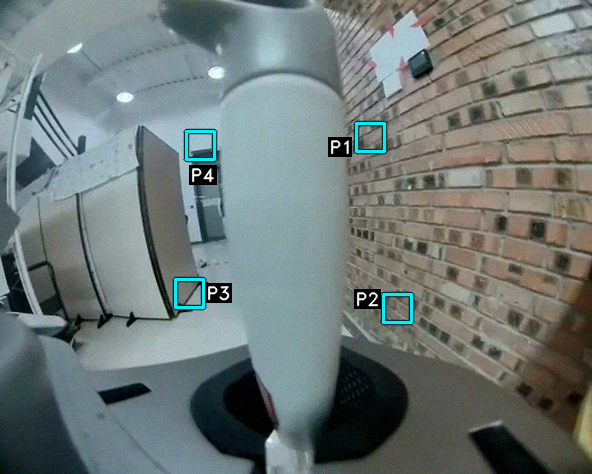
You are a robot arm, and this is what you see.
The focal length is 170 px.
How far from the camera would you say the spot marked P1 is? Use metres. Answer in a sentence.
The camera is separated from the spot marked P1 by 0.74 m.
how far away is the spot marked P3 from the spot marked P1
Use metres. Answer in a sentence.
Measured in 3D, the distance from the spot marked P1 to the spot marked P3 is 2.32 m.
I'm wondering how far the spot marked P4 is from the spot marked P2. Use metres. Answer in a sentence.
The actual distance between the spot marked P2 and the spot marked P4 is close to 6.89 m.
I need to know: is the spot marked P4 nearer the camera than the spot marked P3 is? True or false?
false
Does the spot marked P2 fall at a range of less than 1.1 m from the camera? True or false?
true
